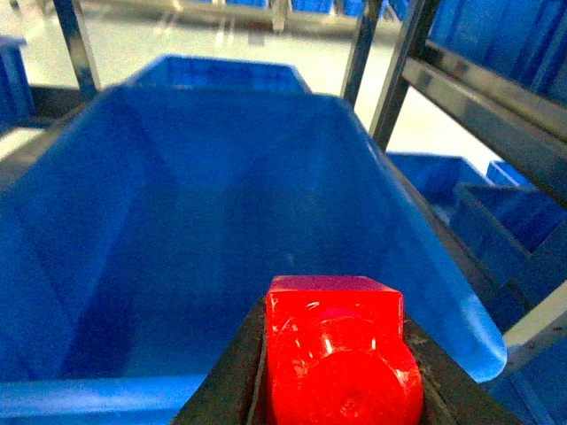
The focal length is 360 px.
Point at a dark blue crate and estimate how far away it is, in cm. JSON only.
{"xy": [182, 71], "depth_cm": 88.9}
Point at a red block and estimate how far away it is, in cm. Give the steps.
Location: (343, 367)
Edges: (267, 350), (408, 350)
Size in the image = 408 − 267 = 141 px
Physical size ≈ 2.7 cm
Distance = focal length × physical size / size in the image = 360 × 2.7 / 141 = 6.9 cm
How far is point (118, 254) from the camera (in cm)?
45.0
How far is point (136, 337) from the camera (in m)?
0.371
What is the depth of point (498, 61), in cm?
65.1
